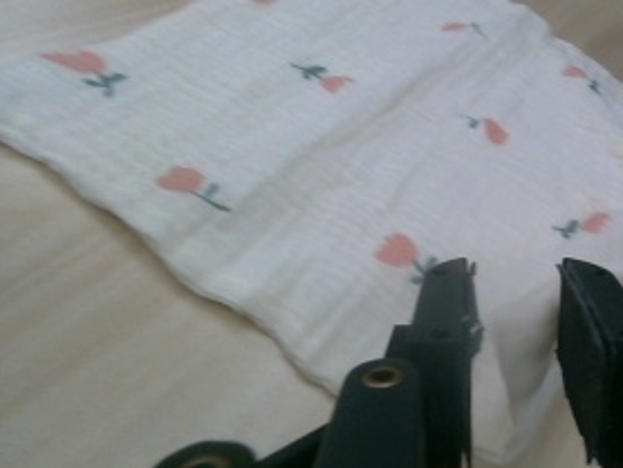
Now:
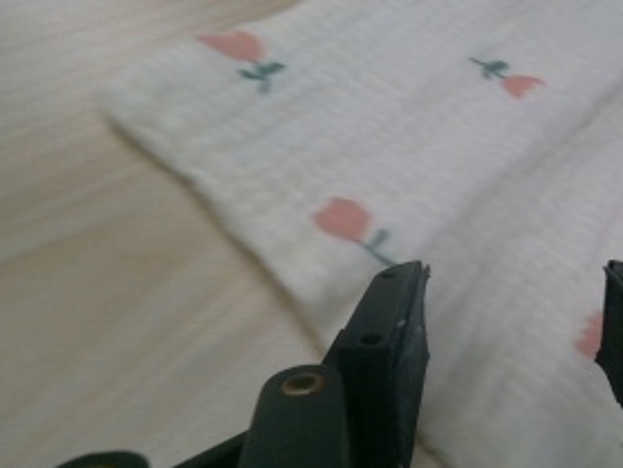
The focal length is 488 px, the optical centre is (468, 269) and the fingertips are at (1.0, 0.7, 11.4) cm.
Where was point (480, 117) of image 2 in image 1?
[299, 107]
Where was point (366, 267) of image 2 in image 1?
[202, 210]
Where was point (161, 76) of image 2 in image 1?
[11, 85]
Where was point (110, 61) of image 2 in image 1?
out of view
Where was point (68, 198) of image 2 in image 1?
out of view
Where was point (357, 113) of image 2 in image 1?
[193, 108]
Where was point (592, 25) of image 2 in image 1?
[399, 37]
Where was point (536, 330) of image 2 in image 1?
[347, 247]
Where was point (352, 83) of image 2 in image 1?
[188, 87]
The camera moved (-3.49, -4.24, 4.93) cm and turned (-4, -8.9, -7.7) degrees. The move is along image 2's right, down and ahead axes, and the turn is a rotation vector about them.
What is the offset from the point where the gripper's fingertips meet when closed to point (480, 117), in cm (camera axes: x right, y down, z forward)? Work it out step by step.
Same point in image 1: (299, 107)
Lens distortion: small
Without the rotation = (299, 107) rotated by (4, 8.9, 7.7) degrees = (401, 59)
Disparity in x = 401 - 480 = -79 px
Pixels from centre = 401 - 468 = -67 px
Depth = (focal length * move right - pixels from centre * move ahead) / disparity = (488 * (-3.49) - (-67) * 4.93) / (-79) = (-1703.12 - (-330.31)) / (-79) = -1372.81 / (-79) = 17.4 cm
Right of the camera = (x - centre x) * depth / focal length = (480 - 468) * 17.4 / 488 = 0.4 cm
Down from the camera = (y - centre y) * depth / focal length = (117 - 269) * 17.4 / 488 = -5.4 cm
Offset = (right, down, depth) - fingertips = (0.4, -5.4, 17.4) - (1.0, 0.7, 11.4) = (-0.6, -6.1, 6.0) cm
Between the fingers? no
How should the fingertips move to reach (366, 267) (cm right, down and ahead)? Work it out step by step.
Same point in image 1: (202, 210)
Lens distortion: small
Without the rotation = (202, 210) rotated by (4, 8.9, 7.7) degrees = (302, 152)
Disparity in y = 152 - 267 = -115 px
Pixels from centre = 152 - 269 = -117 px
Depth = (focal length * move down - pixels from centre * move ahead) / disparity = (488 * (-4.24) - (-117) * 4.93) / (-115) = (-2069.12 - (-576.81)) / (-115) = -1492.31 / (-115) = 13.0 cm
Right of the camera = (x - centre x) * depth / focal length = (366 - 468) * 13.0 / 488 = -2.7 cm
Down from the camera = (y - centre y) * depth / focal length = (267 - 269) * 13.0 / 488 = -0.1 cm
Offset = (right, down, depth) - fingertips = (-2.7, -0.1, 13.0) - (1.0, 0.7, 11.4) = (-3.7, -0.8, 1.6) cm
Between the fingers? no
